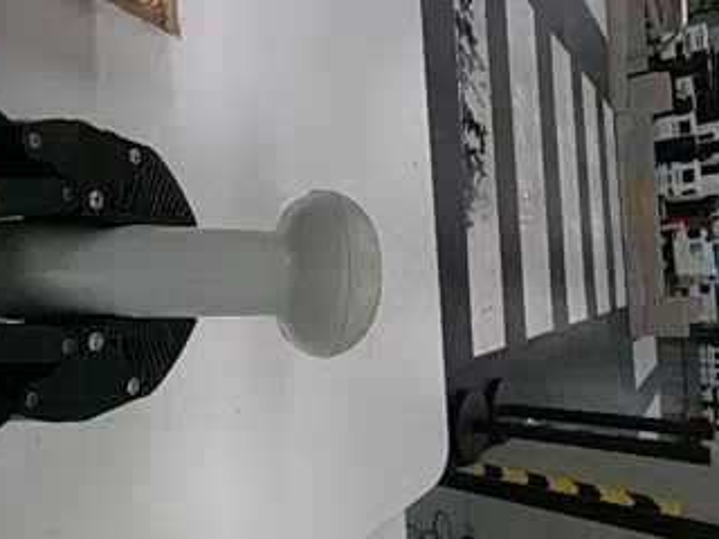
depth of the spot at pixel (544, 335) ~319 centimeters
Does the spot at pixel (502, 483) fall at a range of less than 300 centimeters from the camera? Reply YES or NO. YES
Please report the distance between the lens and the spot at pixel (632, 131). ~613 centimeters
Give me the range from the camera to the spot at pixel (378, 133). ~44 centimeters
